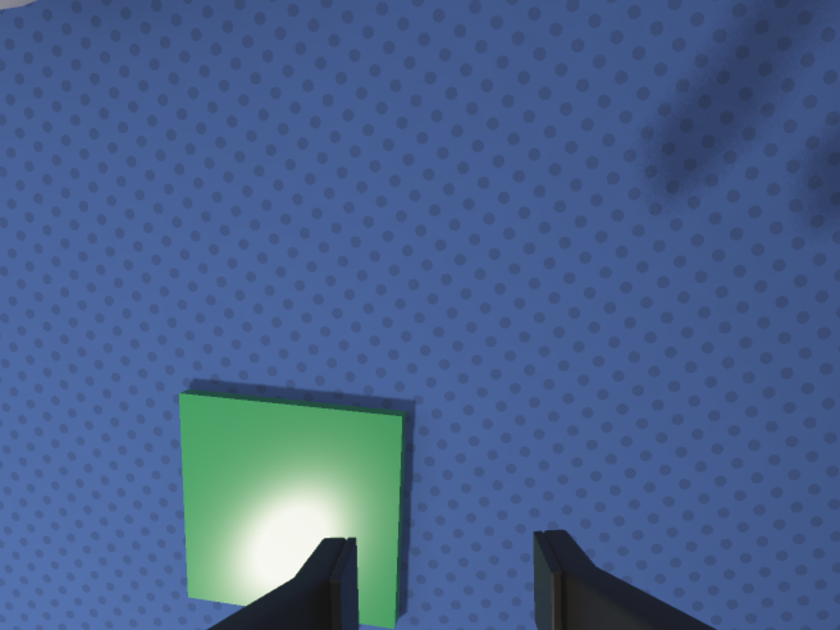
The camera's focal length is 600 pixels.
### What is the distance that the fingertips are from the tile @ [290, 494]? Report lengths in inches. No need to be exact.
The Euclidean distance from the gripper fingertips to the tile @ [290, 494] is 6 in.

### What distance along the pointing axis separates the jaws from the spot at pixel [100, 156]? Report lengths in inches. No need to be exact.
The gripper's remaining advance to be level with the spot at pixel [100, 156] is 5 in.

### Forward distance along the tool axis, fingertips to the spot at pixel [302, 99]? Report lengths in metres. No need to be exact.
The remaining forward travel before the fingers are even with the spot at pixel [302, 99] is 0.10 m.

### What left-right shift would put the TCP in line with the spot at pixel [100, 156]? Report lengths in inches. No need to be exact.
The sideways correction needed to align the end effector with the spot at pixel [100, 156] is 6 in left.

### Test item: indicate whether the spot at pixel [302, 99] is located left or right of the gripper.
To grasp the spot at pixel [302, 99], the jaws have to slide left.

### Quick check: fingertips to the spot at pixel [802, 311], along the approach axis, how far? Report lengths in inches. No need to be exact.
The approach-axis offset between the TCP and the spot at pixel [802, 311] is 3 in.

